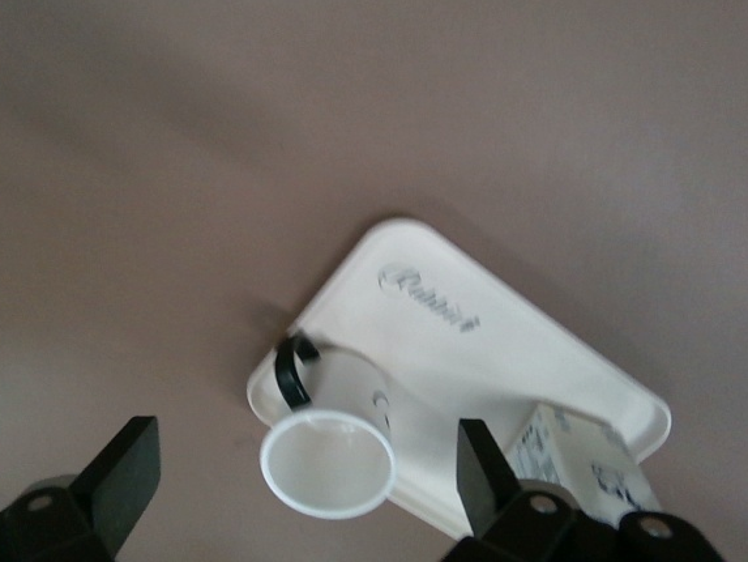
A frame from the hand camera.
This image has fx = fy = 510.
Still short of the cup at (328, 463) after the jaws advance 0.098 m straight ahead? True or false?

True.

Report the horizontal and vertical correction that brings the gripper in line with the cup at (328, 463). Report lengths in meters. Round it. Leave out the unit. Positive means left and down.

+0.00, +0.12

